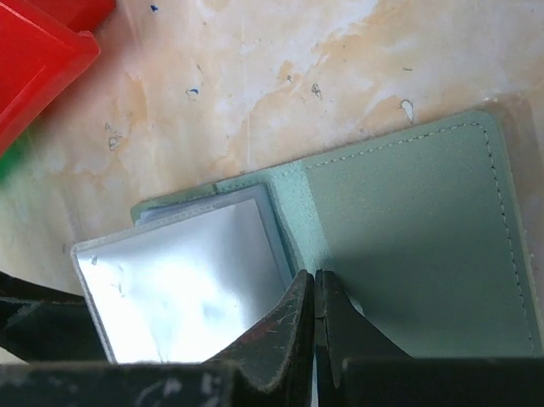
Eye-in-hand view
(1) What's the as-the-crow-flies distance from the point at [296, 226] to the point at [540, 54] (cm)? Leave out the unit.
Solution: 9
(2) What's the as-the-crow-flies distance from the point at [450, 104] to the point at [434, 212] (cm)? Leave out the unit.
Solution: 3
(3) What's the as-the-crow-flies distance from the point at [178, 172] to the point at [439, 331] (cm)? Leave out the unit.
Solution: 12
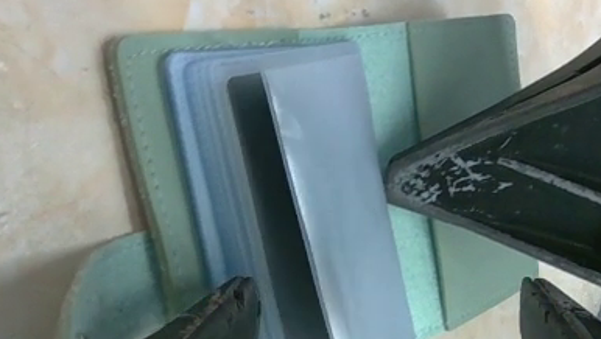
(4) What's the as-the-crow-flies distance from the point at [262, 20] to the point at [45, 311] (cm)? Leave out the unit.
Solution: 9
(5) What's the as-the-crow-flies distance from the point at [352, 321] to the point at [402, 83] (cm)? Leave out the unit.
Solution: 8
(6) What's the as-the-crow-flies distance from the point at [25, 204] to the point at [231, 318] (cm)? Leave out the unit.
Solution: 4
